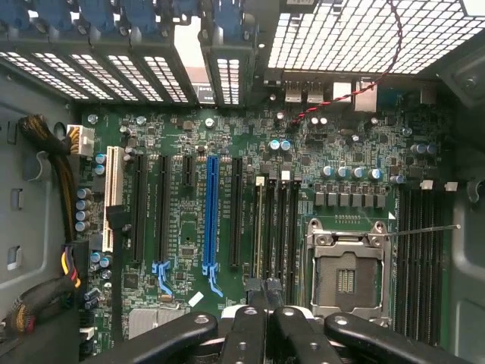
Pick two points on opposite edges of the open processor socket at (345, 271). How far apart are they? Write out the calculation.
Actual span ≈ 6.6 cm
Endpoints: (313, 270), (389, 273)
Apparent span = √((389 − 313)² + (273 − 270)²) = 76 px
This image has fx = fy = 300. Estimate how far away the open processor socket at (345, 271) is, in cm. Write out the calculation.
Depth = focal length × actual span ÷ apparent span = 300 × 6.6 ÷ 76 = 26.1 cm
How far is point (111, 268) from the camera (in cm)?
24.4
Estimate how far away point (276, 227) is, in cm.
25.5
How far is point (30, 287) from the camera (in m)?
0.21
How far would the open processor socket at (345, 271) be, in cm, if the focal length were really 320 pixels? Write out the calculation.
Depth = focal length × actual span ÷ apparent span = 320 × 6.6 ÷ 76 = 27.8 cm
